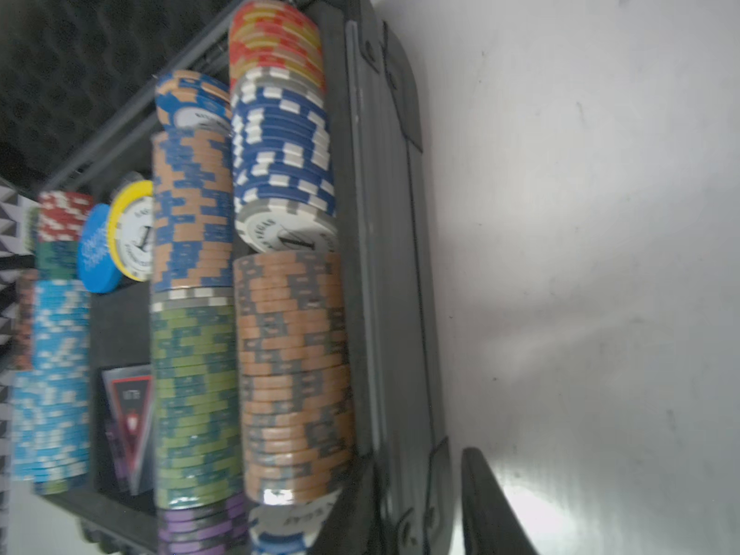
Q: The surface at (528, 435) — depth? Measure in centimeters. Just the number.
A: 11
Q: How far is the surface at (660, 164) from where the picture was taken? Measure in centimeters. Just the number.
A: 9
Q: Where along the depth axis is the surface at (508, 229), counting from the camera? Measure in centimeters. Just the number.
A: 12
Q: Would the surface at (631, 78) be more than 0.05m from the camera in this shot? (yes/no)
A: yes
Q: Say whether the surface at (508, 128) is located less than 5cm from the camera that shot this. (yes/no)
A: no
